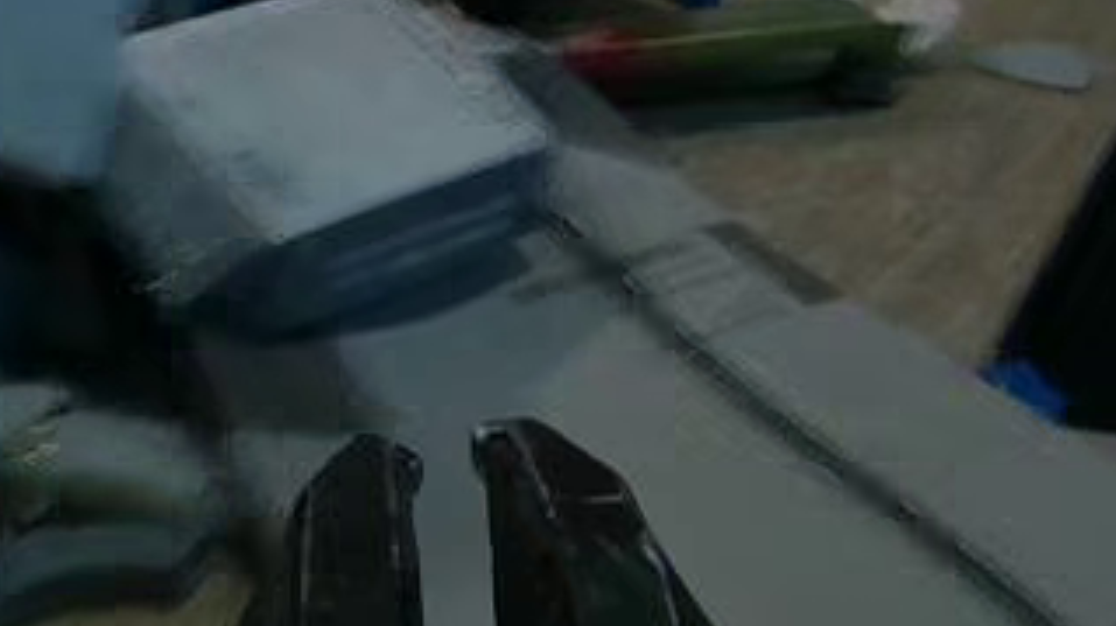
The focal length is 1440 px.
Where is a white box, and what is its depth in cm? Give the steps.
Position in the image: (323, 138)
Edge pixels: (130, 218), (531, 105)
Size in pixels = √((531 - 130)² + (218 - 105)²) = 417 px
Physical size ≈ 8.4 cm
Distance from the camera = focal length · physical size / size in pixels = 1440 · 8.4 / 417 = 29.0 cm
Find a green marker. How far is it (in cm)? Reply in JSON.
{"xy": [760, 43], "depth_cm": 38.6}
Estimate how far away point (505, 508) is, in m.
0.094
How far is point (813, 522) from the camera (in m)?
0.245
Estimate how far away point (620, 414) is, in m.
0.270
